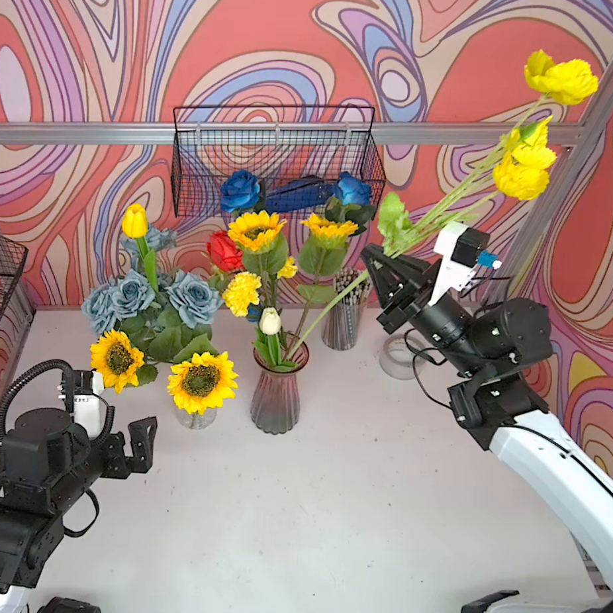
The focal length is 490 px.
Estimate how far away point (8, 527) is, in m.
0.470
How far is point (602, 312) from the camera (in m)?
0.886
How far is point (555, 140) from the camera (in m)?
0.918
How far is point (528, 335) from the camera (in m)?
0.503
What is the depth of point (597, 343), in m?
0.901
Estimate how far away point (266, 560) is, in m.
0.843
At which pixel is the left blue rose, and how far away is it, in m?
(239, 190), 0.755 m
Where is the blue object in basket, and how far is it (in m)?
(308, 192), 0.917 m
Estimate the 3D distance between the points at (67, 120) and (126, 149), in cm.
11.5
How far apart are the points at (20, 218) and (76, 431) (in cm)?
73.3
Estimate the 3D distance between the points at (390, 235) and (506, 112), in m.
0.556
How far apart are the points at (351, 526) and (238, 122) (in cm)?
78.3
